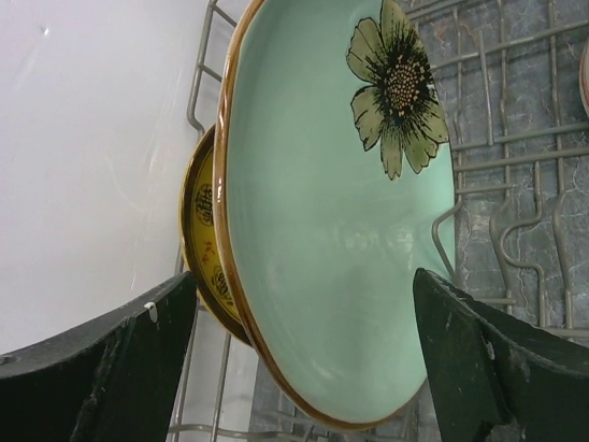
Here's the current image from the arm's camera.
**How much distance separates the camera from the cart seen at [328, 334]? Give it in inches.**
not in the image

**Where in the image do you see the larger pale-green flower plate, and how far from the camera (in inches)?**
[325, 185], 7.0 inches

